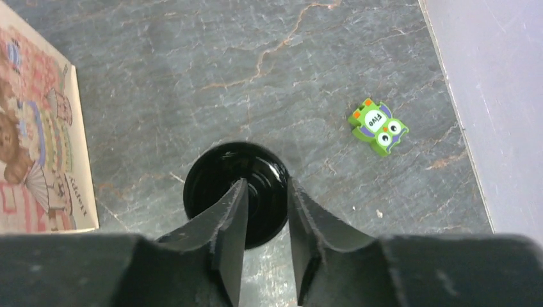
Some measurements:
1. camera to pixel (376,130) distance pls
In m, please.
About 0.356 meters
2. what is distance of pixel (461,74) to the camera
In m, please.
About 0.415 meters
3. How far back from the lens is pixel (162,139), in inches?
About 13.5 inches
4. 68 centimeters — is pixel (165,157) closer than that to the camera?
Yes
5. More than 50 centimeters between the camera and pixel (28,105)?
No
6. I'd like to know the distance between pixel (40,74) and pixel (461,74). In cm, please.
About 54.1 centimeters
